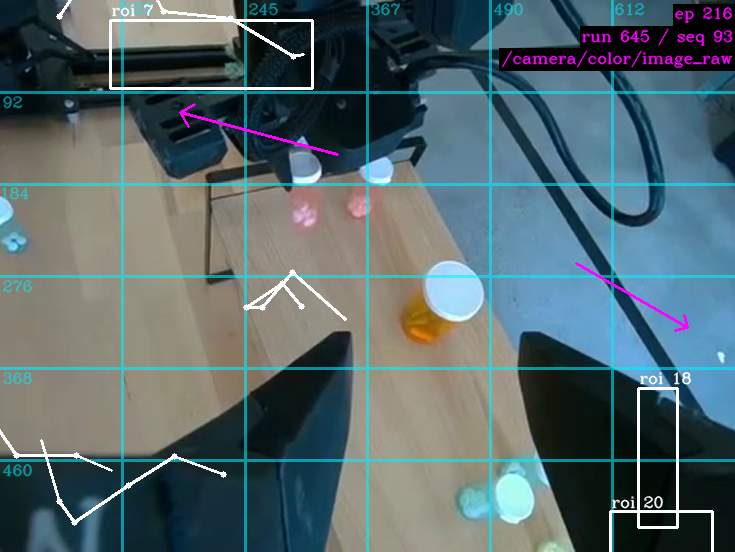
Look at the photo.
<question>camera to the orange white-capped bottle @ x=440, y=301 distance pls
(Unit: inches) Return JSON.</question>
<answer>{"estimate_in": 13.5}</answer>
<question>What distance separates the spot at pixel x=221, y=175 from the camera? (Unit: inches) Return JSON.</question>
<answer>{"estimate_in": 15.0}</answer>
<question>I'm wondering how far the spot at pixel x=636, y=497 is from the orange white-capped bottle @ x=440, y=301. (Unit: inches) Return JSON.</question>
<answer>{"estimate_in": 11.0}</answer>
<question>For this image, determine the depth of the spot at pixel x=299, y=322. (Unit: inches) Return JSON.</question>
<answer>{"estimate_in": 15.0}</answer>
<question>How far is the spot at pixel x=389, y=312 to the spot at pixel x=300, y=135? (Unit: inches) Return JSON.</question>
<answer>{"estimate_in": 6.9}</answer>
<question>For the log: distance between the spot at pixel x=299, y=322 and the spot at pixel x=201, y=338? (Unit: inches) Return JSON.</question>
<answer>{"estimate_in": 6.7}</answer>
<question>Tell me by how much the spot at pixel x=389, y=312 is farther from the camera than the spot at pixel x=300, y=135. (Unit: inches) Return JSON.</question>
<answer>{"estimate_in": 5.0}</answer>
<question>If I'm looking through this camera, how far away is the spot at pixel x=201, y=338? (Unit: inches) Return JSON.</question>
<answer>{"estimate_in": 19.7}</answer>
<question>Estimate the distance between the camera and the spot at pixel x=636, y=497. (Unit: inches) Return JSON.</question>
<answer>{"estimate_in": 2.5}</answer>
